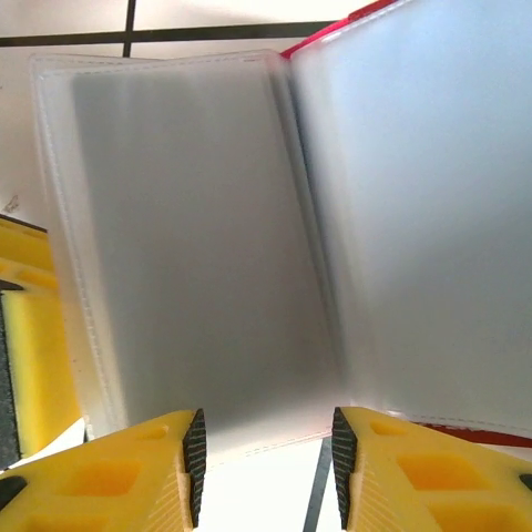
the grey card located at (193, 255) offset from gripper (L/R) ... Left by 18 millimetres.
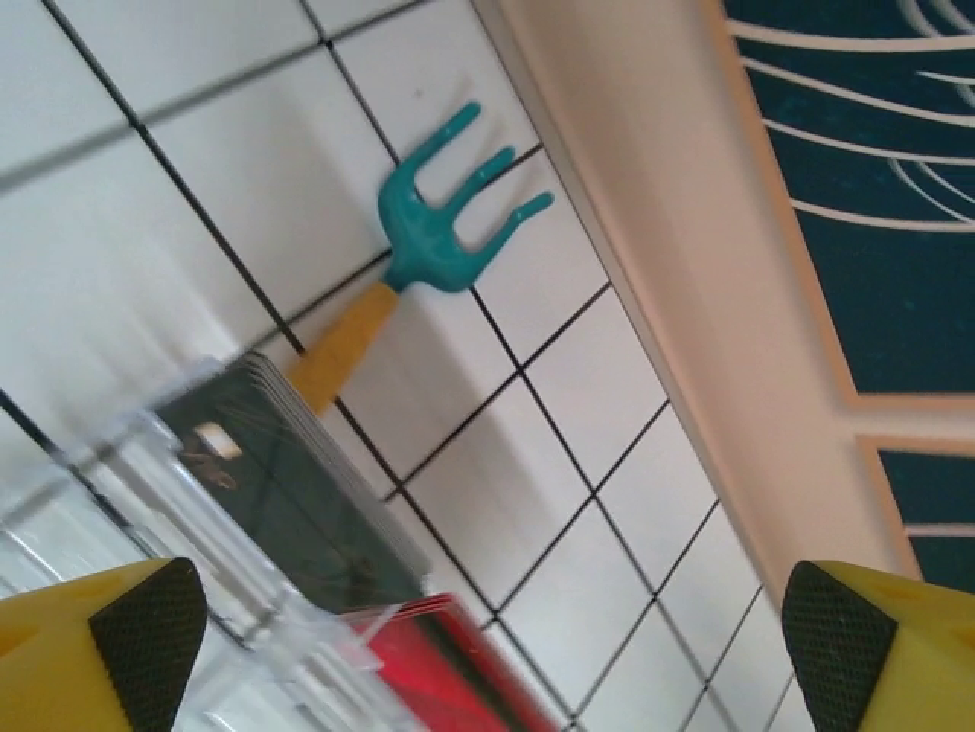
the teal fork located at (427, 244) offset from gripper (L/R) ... Left by 33 millimetres.
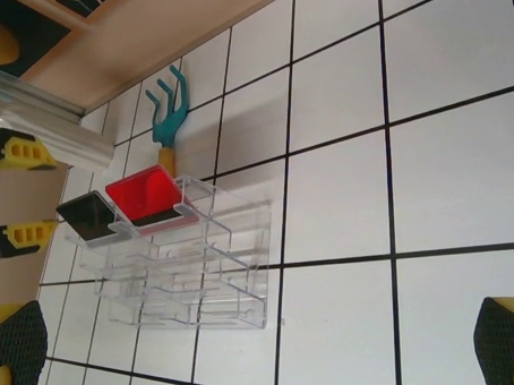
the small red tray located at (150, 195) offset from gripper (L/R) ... Left by 83 millimetres.
